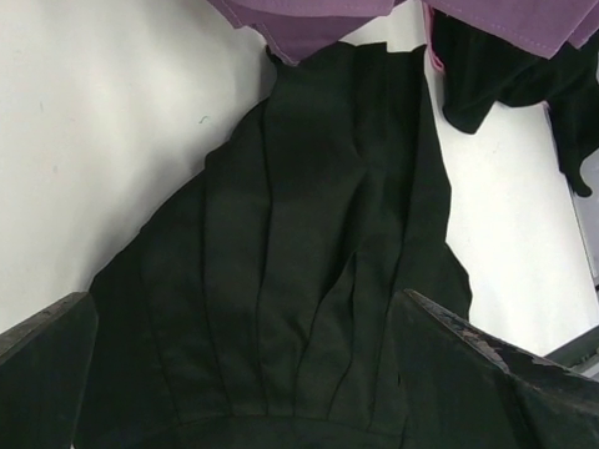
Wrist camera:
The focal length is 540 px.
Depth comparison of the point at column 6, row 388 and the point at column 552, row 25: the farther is the point at column 552, row 25.
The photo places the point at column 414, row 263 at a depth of 45 centimetres.
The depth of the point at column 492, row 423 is 9 centimetres.
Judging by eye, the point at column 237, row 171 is 37 centimetres from the camera.
